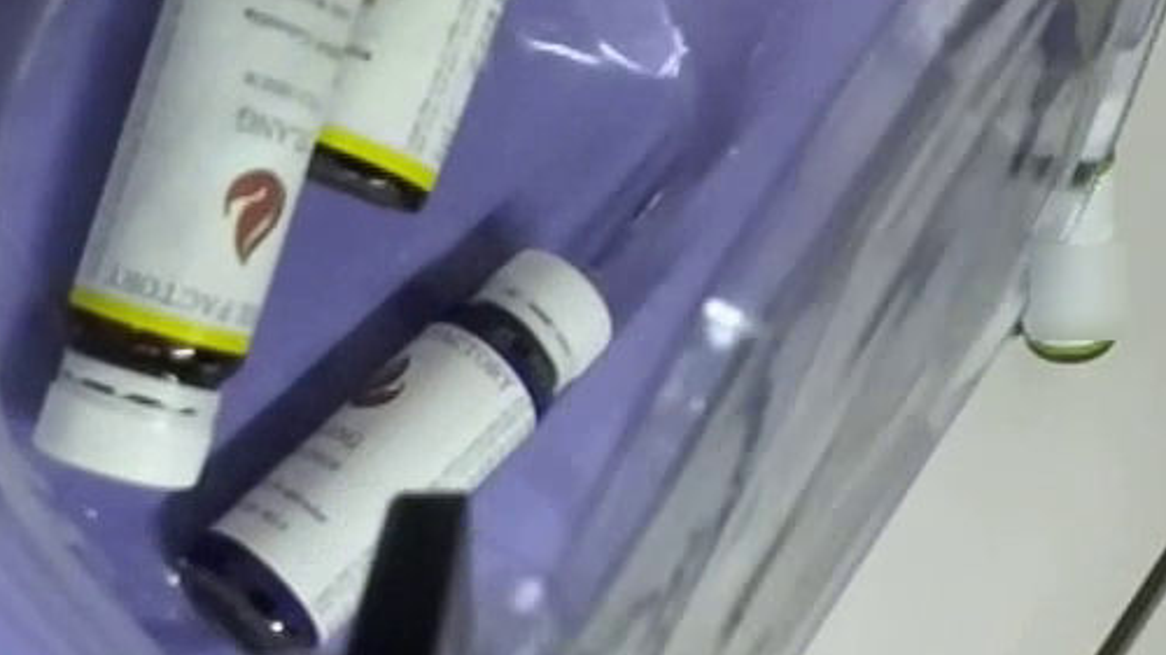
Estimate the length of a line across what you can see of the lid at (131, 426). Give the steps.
Real span ≈ 2.3 cm
Edge pixels: (43, 401), (211, 449)
Span in pixels = √((211 − 43)² + (449 − 401)²) = 175 px
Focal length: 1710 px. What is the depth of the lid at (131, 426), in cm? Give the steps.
Distance from the camera = focal length × real span / span in pixels = 1710 × 2.3 / 175 = 22.5 cm
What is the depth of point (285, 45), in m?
0.225
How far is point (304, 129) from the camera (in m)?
0.230
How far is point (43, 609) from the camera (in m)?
0.248
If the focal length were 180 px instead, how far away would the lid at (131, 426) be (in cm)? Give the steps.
Distance from the camera = focal length × real span / span in pixels = 180 × 2.3 / 175 = 2.4 cm
